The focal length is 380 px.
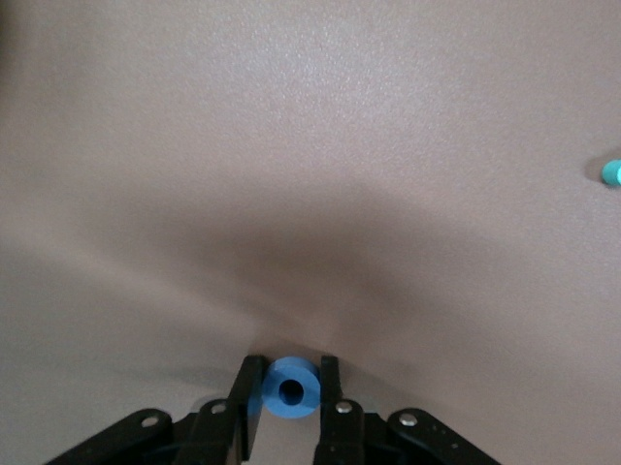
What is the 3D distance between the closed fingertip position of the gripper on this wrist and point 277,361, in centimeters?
1.7

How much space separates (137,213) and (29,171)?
4.2cm

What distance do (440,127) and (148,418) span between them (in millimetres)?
134

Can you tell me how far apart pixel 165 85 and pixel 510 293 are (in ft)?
0.497

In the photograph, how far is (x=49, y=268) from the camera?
0.482 ft

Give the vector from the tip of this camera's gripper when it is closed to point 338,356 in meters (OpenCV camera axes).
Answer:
(0.020, -0.013, -0.010)

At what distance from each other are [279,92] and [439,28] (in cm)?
5.9

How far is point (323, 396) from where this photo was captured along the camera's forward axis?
0.415ft

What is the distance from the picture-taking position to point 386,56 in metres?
0.130

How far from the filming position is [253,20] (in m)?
0.128

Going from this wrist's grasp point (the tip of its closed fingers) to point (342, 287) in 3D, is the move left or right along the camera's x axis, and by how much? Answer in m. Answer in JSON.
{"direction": "right", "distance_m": 0.022}

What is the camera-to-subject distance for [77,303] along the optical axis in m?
0.150

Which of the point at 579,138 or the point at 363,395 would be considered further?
the point at 363,395

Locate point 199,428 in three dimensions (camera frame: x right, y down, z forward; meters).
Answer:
(-0.032, 0.054, 0.105)

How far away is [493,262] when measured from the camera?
5.71 inches

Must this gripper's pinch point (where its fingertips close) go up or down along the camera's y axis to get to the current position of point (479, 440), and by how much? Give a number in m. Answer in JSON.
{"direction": "down", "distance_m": 0.026}

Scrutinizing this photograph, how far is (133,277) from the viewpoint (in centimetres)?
14.7

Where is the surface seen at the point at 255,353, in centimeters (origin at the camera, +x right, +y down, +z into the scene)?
(-2.4, 4.8, 15.4)

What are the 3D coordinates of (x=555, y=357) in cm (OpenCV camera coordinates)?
(10.0, 5.0, 15.3)

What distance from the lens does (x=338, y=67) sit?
5.14 inches

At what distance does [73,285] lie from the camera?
0.486ft

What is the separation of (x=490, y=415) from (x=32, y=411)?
7.73 inches

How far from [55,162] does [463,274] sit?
0.160 meters
